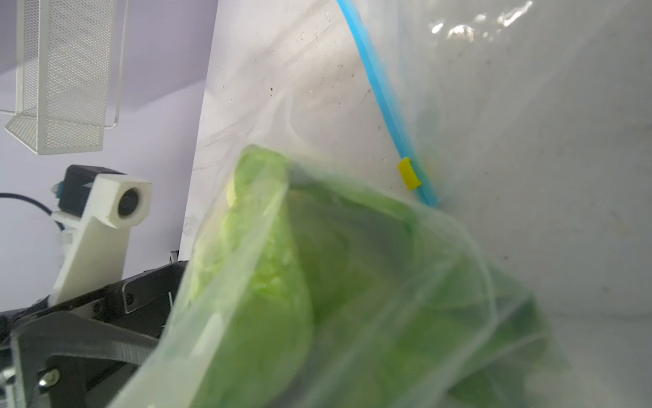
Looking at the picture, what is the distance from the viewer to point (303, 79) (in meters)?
0.239

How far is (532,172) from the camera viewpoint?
0.113 meters

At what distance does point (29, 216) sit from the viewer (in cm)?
47.0

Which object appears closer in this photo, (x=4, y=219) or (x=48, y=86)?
(x=48, y=86)

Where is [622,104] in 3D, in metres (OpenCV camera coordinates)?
(0.091, -0.029, 0.094)

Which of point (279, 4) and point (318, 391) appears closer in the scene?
point (318, 391)

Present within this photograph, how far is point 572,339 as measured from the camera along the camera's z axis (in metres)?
0.105

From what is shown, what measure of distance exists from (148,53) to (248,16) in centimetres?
22.3

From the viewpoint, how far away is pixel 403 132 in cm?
15.9

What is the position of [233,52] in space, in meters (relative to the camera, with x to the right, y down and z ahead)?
(-0.123, -0.187, 0.379)

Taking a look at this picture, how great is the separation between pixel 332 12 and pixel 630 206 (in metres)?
0.195

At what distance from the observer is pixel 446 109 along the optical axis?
0.140 m

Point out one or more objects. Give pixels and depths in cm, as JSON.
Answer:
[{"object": "blue zip strip", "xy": [374, 71], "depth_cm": 17.6}]

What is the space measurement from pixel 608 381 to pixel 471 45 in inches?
4.78

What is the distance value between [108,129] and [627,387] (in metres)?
0.603

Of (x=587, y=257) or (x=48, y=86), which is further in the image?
(x=48, y=86)

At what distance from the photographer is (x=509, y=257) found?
0.120m

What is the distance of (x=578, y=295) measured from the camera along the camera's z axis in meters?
0.104
